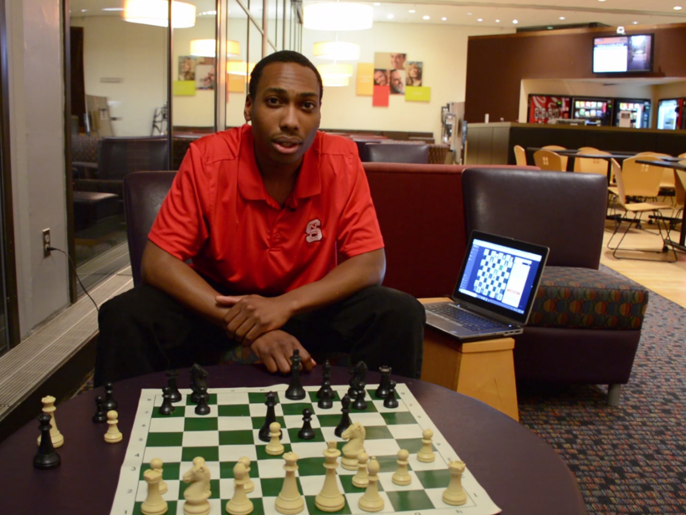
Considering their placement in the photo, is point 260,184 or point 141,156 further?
point 141,156

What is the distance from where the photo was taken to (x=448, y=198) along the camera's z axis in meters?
3.02

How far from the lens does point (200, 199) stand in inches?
70.6

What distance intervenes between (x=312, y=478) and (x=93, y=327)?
6.37 feet

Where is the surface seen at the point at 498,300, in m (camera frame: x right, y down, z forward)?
(0.54, 0.15, 2.34)

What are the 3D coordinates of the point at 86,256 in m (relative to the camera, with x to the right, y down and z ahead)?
(-1.41, 0.00, 3.62)

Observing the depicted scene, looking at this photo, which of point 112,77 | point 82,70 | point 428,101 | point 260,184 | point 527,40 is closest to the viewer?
point 260,184

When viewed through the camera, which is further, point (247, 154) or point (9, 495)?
point (247, 154)

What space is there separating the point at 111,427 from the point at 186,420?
13 centimetres

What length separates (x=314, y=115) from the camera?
1.77 m

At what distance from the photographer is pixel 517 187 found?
289cm

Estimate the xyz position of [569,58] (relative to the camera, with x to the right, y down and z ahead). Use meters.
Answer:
(4.29, -3.77, 12.80)

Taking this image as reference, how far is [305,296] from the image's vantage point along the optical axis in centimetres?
164

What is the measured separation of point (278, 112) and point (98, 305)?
172 centimetres

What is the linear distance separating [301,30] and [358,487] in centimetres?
1524

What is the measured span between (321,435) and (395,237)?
6.42ft

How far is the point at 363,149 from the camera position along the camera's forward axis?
19.9ft

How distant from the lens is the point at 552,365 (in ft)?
8.50

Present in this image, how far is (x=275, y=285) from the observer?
1840mm

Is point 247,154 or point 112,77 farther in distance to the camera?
point 112,77

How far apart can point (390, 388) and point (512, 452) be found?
0.91 ft

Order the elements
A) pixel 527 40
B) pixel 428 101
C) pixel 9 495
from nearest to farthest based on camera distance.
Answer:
pixel 9 495, pixel 527 40, pixel 428 101

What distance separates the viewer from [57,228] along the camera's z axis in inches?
106
